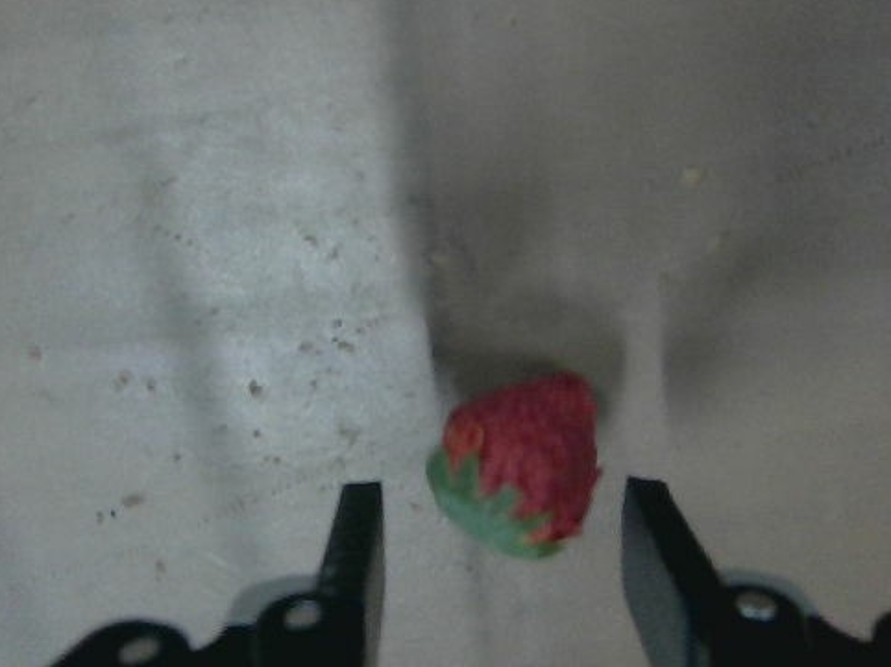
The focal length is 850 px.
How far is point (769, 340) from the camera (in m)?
0.171
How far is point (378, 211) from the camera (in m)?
0.165
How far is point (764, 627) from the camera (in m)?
0.107
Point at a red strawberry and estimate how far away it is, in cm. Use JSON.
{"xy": [514, 473], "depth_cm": 15.7}
